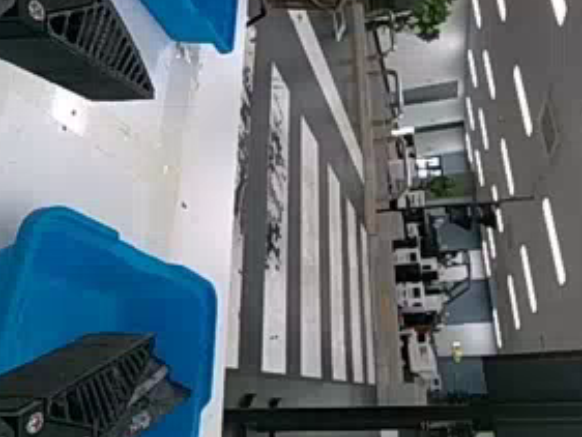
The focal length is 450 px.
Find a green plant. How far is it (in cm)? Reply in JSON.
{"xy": [429, 13], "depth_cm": 741.2}
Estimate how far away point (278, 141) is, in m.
3.38
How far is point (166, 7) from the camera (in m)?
0.53
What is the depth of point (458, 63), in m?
7.63
